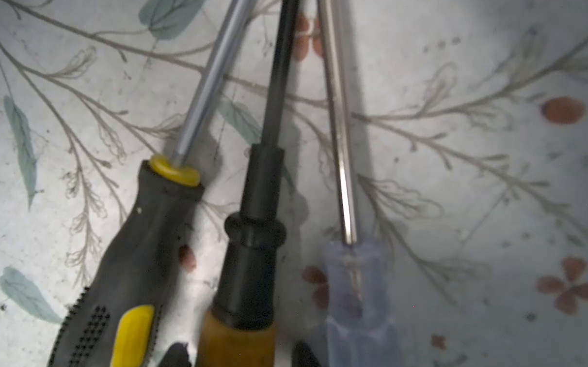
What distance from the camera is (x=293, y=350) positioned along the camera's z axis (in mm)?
95

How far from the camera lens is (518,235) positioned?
3.48 inches

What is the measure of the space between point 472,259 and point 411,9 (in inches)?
2.32

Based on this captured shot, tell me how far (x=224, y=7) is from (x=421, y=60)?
0.166 feet

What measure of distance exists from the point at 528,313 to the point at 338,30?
80 mm

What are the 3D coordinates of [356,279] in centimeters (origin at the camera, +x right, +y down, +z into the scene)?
(1.5, 2.2, 8.5)

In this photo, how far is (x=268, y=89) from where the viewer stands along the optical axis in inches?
3.36

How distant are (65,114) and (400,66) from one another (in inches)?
3.82

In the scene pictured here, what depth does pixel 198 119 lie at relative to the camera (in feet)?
0.279

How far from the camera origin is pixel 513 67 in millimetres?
82

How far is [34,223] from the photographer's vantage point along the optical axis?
9.8 centimetres

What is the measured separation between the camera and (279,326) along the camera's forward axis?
0.097 metres

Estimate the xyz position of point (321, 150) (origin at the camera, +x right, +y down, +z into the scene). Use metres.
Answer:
(0.006, -0.008, 0.088)

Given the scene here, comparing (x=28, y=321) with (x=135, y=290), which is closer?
(x=135, y=290)

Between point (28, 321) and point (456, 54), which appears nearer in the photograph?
point (456, 54)

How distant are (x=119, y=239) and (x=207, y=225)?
0.025 meters

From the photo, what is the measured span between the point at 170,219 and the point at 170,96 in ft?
0.110

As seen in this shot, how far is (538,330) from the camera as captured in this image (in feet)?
0.301

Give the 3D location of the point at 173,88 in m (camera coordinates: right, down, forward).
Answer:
(-0.035, -0.025, 0.088)

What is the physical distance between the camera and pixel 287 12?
0.262 feet
